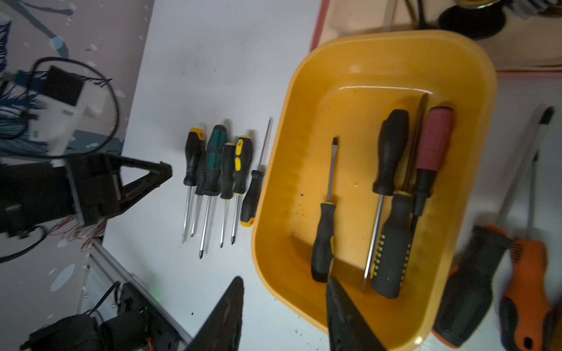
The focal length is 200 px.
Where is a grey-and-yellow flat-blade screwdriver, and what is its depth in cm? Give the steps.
Pixel: (250, 201)
Edges: (245, 226), (270, 117)
Apparent size = sqrt((270 - 245)^2 + (226 - 117)^2) = 112 px
Physical size: about 15.1 cm
Distance from the camera = focal length * physical size / apparent size = 200 * 15.1 / 112 = 27.0 cm
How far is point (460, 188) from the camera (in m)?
0.140
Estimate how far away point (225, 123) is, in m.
0.337
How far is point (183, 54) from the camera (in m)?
0.417
